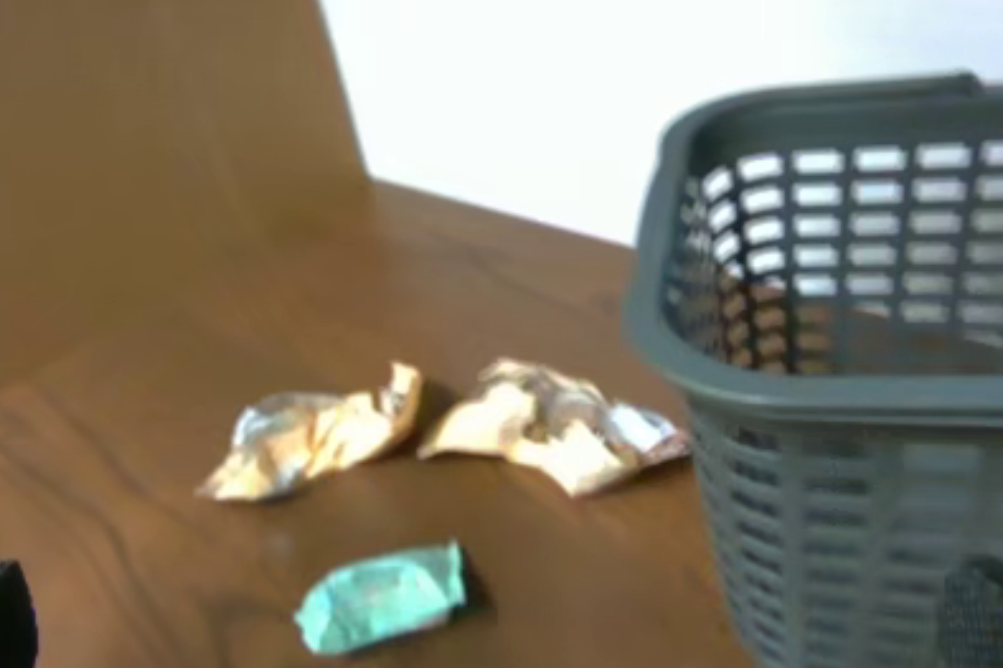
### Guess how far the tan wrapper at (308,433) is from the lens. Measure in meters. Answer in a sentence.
From the lens, the tan wrapper at (308,433) is about 0.705 meters away.

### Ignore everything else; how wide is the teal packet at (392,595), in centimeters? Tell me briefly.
The teal packet at (392,595) is approximately 5.2 centimeters in width.

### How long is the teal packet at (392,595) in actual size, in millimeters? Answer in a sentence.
The span of the teal packet at (392,595) along its longest direction is 114 millimeters.

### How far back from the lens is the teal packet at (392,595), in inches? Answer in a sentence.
The teal packet at (392,595) has a depth from the camera of 22.0 inches.

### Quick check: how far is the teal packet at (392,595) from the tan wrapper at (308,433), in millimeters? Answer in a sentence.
The Euclidean distance from the teal packet at (392,595) to the tan wrapper at (308,433) measures 193 millimeters.

